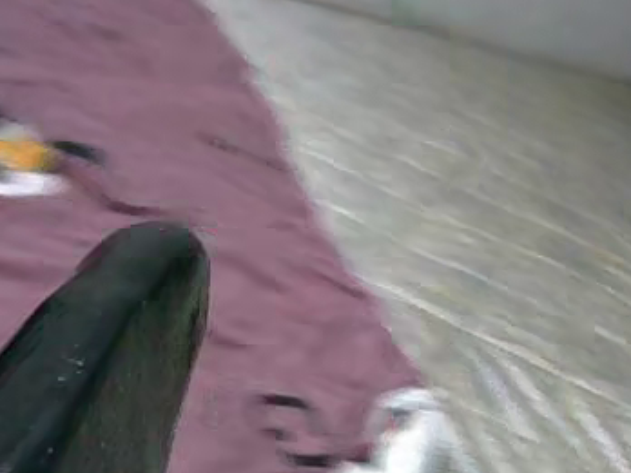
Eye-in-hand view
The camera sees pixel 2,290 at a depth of 48.7 centimetres.
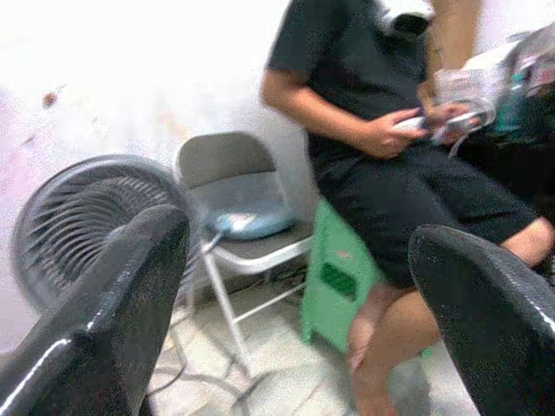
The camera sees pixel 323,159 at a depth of 94.6 centimetres.
